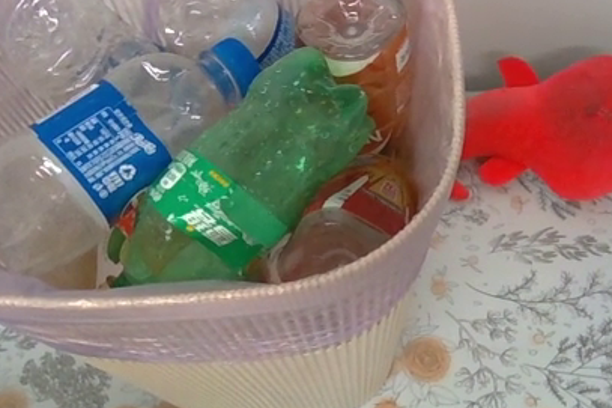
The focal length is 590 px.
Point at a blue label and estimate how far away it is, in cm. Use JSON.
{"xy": [96, 136], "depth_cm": 26.6}
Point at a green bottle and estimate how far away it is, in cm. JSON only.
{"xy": [238, 190], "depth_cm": 25.8}
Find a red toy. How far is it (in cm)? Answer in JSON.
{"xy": [581, 128], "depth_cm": 49.4}
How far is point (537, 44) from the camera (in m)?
0.612
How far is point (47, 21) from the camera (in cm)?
32.5
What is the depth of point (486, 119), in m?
0.537
